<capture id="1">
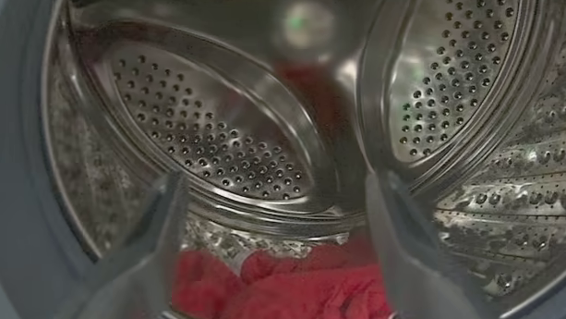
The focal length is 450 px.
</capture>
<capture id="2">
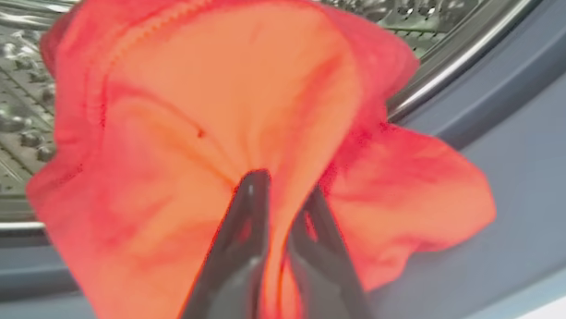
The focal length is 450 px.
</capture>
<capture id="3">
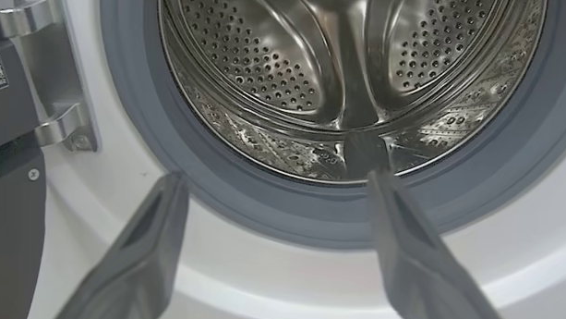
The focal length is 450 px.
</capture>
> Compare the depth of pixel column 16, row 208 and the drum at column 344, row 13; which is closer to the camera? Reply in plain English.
Weighing pixel column 16, row 208 against the drum at column 344, row 13 for camera distance, the nearer is pixel column 16, row 208.
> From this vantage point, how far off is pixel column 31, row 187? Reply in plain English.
Relative to the camera, pixel column 31, row 187 sits at a depth of 0.304 metres.
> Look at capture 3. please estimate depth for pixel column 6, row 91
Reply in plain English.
The camera sees pixel column 6, row 91 at a depth of 0.273 metres.
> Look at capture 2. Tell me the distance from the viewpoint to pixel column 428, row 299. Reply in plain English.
Looking through the camera, pixel column 428, row 299 is about 0.150 metres away.
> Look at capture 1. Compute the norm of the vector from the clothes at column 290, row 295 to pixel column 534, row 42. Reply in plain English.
Measured point to point, the clothes at column 290, row 295 and pixel column 534, row 42 are 0.392 metres apart.
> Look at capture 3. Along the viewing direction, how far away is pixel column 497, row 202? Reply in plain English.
From where the picture was taken, pixel column 497, row 202 is about 0.351 metres away.
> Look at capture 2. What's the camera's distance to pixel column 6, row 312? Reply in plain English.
In camera coordinates, pixel column 6, row 312 has a depth of 0.150 metres.
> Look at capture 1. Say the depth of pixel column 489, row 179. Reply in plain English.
The camera depth at pixel column 489, row 179 is 0.521 metres.
